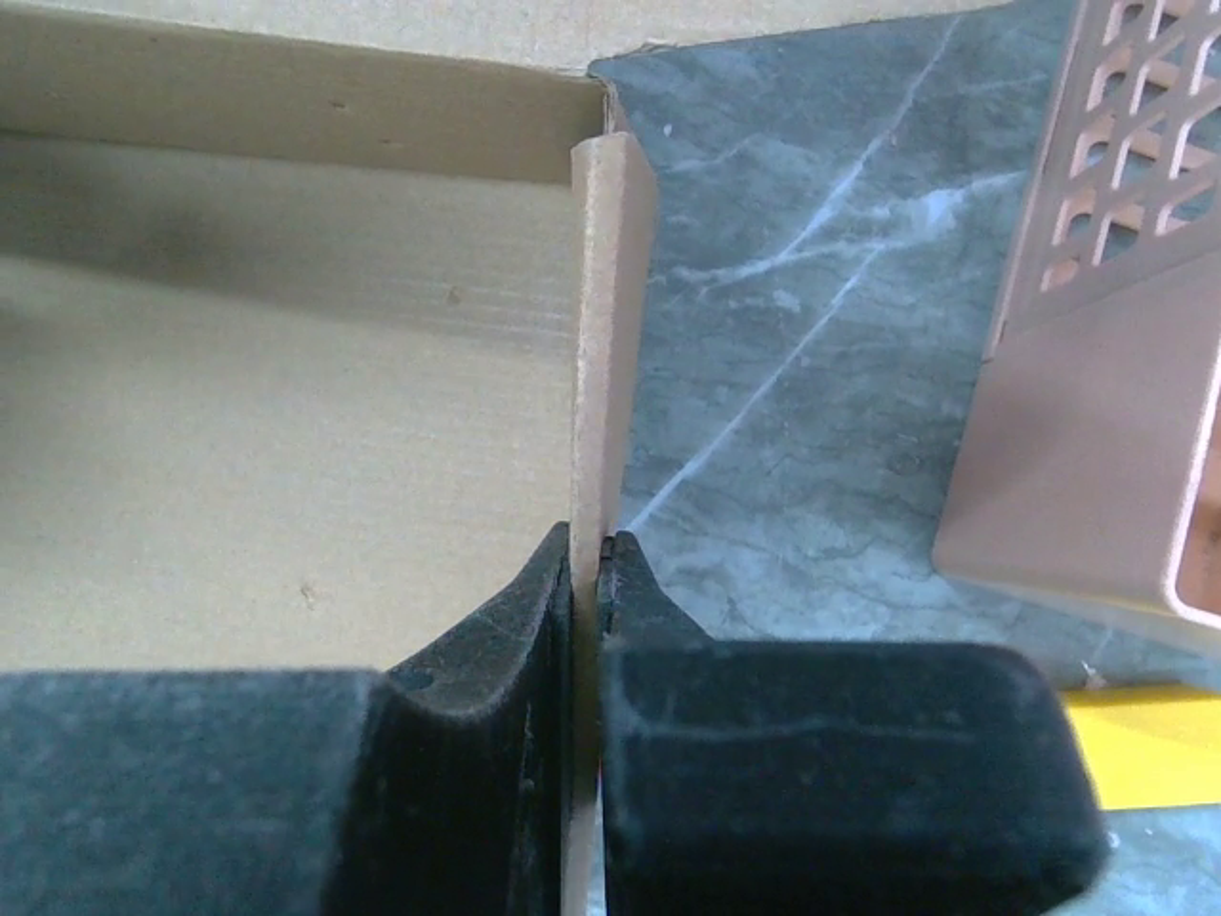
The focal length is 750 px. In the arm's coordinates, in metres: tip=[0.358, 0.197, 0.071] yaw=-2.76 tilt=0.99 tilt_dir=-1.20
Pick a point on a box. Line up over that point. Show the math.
Box: at (1082, 506)
Where the gripper would land: (608, 536)
Error right in the picture: about 0.100 m
Error up in the picture: about 0.006 m
Picture right, in the arm's axes = (cos(yaw), sin(yaw)) = (cos(-2.76), sin(-2.76)) = (-0.928, -0.372)
Picture up, in the arm's axes = (-sin(yaw), cos(yaw)) = (0.372, -0.928)
Move = error right * picture right + error up * picture up = 0.100 * (-0.928, -0.372) + 0.006 * (0.372, -0.928) = (-0.091, -0.043) m
Goal = tip + move = (0.358, 0.197) + (-0.091, -0.043) = (0.267, 0.154) m
Length of the move = sqrt((-0.091)^2 + (-0.043)^2) = 0.101 m
Lined up already (within 0.02 m)? 0.101 >= 0.02, so no
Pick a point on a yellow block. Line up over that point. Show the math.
Yellow block: at (1151, 739)
Where the gripper would land: (608, 536)
Error right in the picture: about 0.147 m
Error up in the picture: about -0.055 m
Picture right, in the arm's axes = (cos(yaw), sin(yaw)) = (cos(-2.76), sin(-2.76)) = (-0.928, -0.372)
Picture up, in the arm's axes = (-sin(yaw), cos(yaw)) = (0.372, -0.928)
Move = error right * picture right + error up * picture up = 0.147 * (-0.928, -0.372) + (-0.055) * (0.372, -0.928) = (-0.157, -0.004) m
Goal = tip + move = (0.358, 0.197) + (-0.157, -0.004) = (0.201, 0.193) m
Length of the move = sqrt((-0.157)^2 + (-0.004)^2) = 0.157 m
Lined up already (within 0.02 m)? 0.157 >= 0.02, so no
